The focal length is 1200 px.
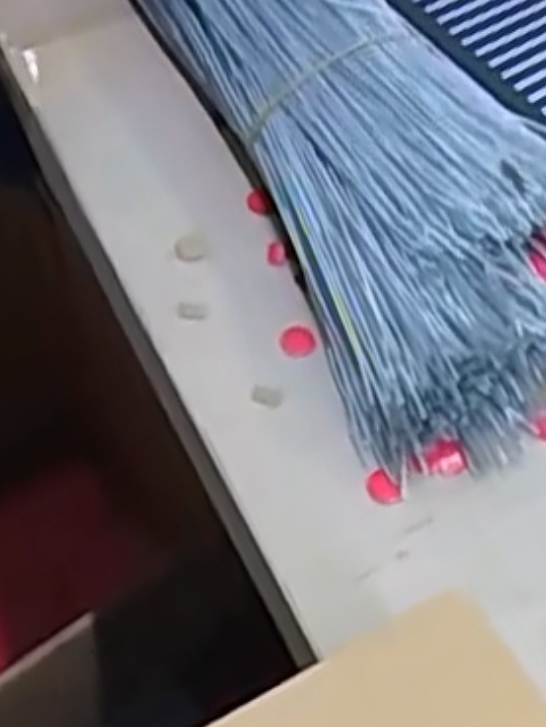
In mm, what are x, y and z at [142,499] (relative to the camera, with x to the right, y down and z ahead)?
(-123, 127, 1164)

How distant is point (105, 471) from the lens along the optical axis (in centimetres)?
114.4

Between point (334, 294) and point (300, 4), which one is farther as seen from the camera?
point (300, 4)

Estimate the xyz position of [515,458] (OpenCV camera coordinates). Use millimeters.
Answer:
(90, 35, 449)

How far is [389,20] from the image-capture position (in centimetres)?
49.9

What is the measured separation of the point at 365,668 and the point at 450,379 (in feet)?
0.43

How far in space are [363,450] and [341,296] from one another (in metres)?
0.06

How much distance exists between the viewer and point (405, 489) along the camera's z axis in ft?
1.46

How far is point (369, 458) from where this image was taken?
449 millimetres

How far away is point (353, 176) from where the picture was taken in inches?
18.49

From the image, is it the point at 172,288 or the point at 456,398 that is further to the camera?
the point at 172,288

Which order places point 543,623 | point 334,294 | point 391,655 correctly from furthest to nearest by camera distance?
1. point 334,294
2. point 543,623
3. point 391,655

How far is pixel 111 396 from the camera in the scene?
1.08 metres

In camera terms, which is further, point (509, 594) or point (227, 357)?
point (227, 357)

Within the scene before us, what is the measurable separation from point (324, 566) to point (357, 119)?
17.8cm

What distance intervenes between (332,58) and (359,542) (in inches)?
7.86

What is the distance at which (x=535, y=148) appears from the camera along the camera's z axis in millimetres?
465

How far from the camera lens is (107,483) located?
1.15m

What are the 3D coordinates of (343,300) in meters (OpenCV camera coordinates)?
(0.027, -0.024, 0.457)

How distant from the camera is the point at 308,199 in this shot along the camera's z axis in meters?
0.48

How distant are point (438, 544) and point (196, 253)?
0.15m

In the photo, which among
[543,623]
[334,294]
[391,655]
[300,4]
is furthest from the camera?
[300,4]

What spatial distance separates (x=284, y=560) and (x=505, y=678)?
0.366ft
